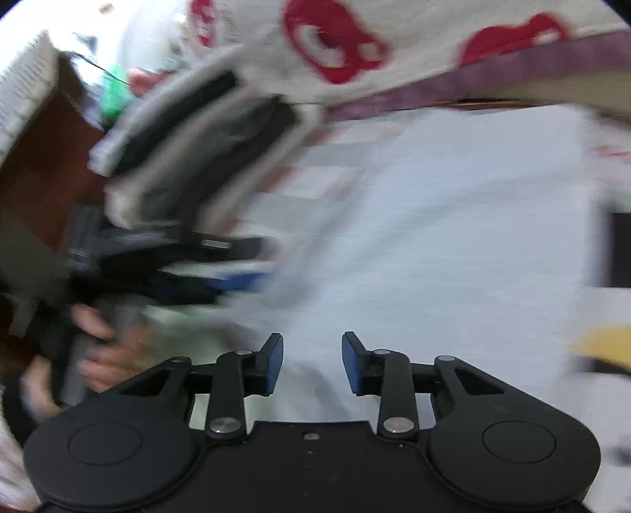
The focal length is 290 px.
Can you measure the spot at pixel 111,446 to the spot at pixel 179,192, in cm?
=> 47.1 cm
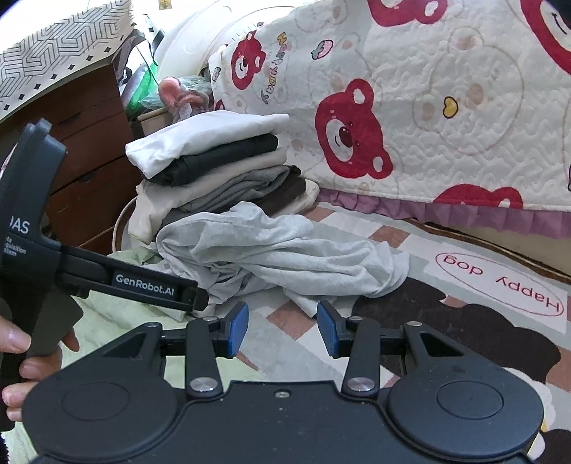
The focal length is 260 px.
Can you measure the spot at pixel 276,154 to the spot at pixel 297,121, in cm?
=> 20.4 cm
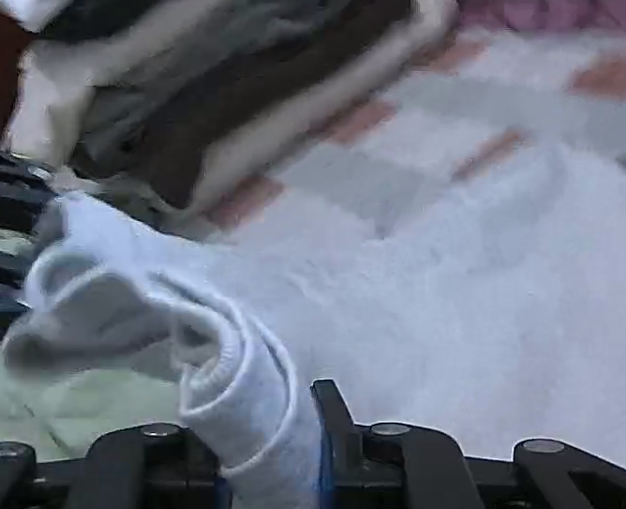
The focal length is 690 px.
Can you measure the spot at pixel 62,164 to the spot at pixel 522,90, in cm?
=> 39.6 cm
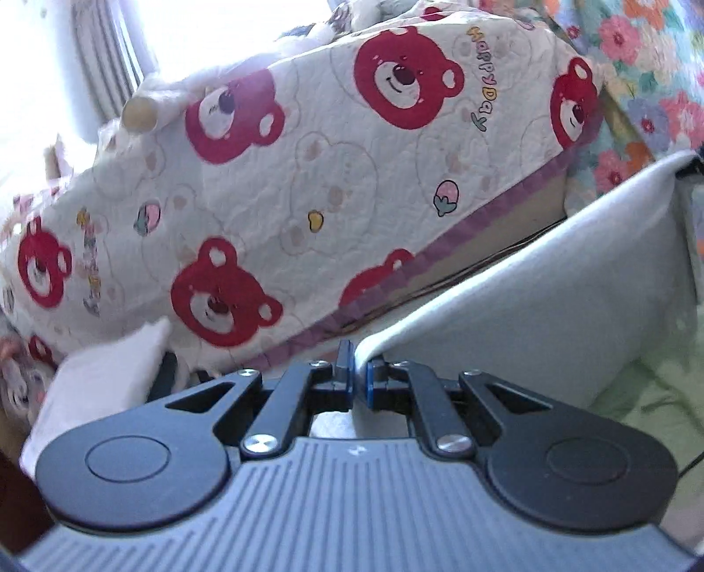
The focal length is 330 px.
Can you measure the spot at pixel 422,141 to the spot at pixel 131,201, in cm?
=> 62.1 cm
